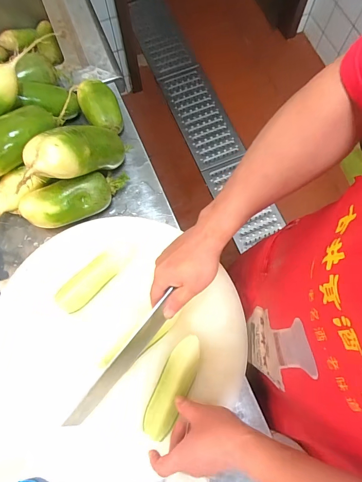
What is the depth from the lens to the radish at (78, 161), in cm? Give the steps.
Edges: (22, 160), (123, 143)
Actual size across the view ≈ 17.5 cm
Size in the image = √((123 − 22)² + (160 − 143)²) = 102 px
Focal length ≈ 330 px
Distance = focal length × actual size / size in the image = 330 × 17.5 / 102 = 56.6 cm
